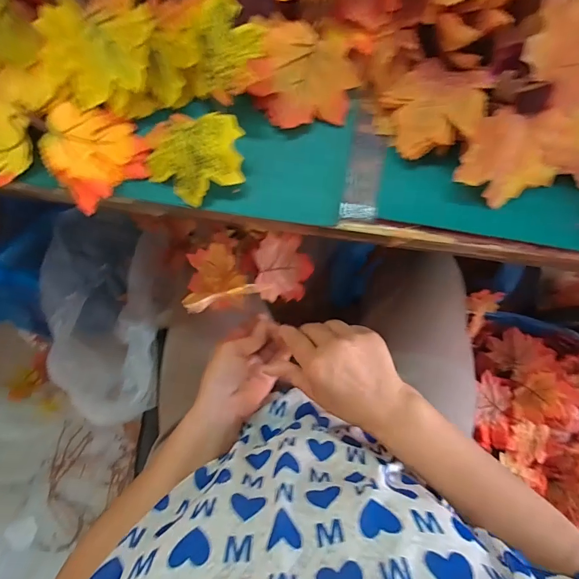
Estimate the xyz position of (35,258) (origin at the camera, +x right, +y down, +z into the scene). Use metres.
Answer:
(-0.550, -0.067, 0.828)

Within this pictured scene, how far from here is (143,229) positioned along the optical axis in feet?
2.36

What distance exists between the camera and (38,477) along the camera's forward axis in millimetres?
1079

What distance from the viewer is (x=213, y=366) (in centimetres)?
39.3

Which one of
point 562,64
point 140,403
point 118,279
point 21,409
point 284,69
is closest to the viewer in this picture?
point 562,64

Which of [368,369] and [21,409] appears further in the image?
[21,409]

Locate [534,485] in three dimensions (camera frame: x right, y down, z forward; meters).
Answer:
(0.460, 0.369, 0.720)

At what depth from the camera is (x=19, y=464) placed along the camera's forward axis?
105.5 cm

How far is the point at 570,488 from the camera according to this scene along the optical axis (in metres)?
0.75

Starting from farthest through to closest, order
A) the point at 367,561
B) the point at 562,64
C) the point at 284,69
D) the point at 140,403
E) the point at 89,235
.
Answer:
the point at 89,235
the point at 140,403
the point at 284,69
the point at 562,64
the point at 367,561

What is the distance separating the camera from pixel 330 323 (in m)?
0.38

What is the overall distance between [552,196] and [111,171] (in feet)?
1.32

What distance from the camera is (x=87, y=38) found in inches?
13.11

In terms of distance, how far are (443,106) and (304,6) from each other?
0.15 metres

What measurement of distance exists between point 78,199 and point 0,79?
0.15 m

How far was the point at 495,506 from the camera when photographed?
30.9cm

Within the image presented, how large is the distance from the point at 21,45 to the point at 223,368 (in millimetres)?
382

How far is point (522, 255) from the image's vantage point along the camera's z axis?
34.7 centimetres

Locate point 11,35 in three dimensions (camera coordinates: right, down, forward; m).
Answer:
(-0.270, -0.246, 0.371)

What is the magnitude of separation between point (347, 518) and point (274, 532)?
0.158 feet

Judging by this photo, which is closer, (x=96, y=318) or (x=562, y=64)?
(x=562, y=64)

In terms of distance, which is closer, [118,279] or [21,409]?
[118,279]

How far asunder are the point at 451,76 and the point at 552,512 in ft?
1.22
